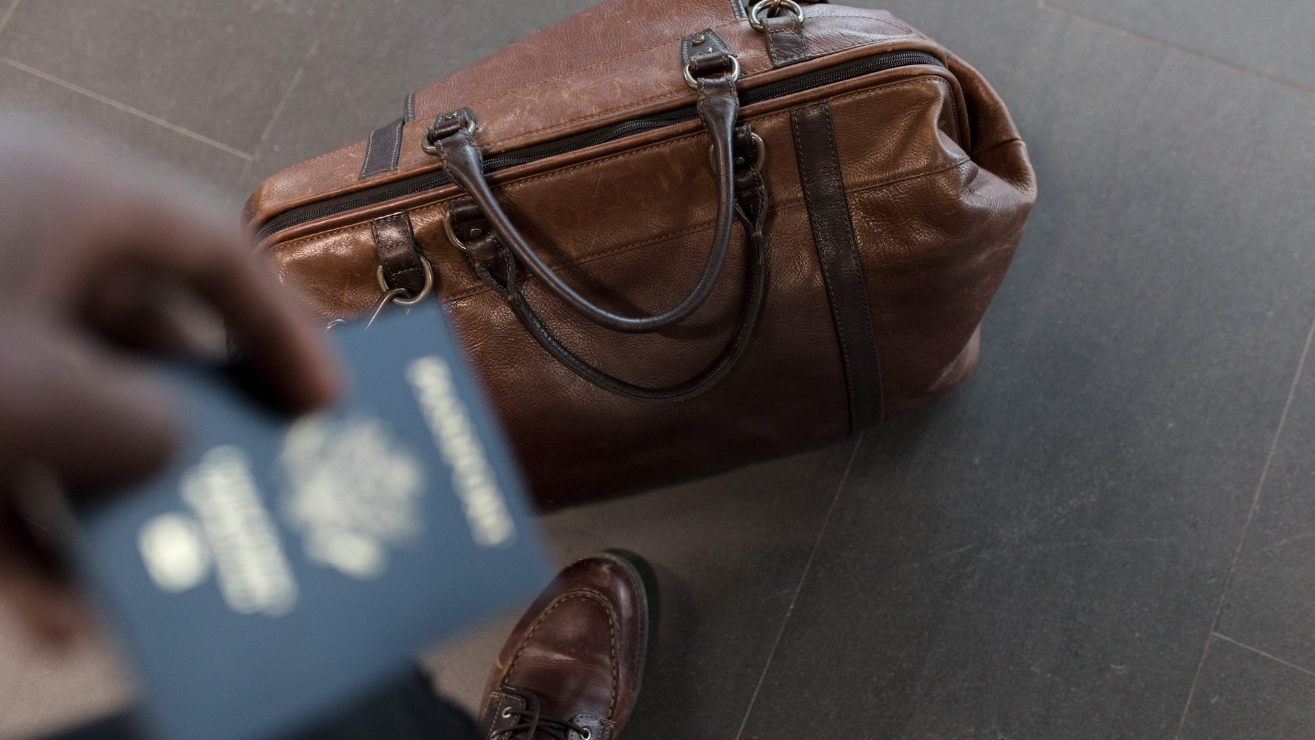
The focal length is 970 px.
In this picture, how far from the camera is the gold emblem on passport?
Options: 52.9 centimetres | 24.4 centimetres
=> 24.4 centimetres
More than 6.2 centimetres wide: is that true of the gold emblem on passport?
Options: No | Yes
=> No
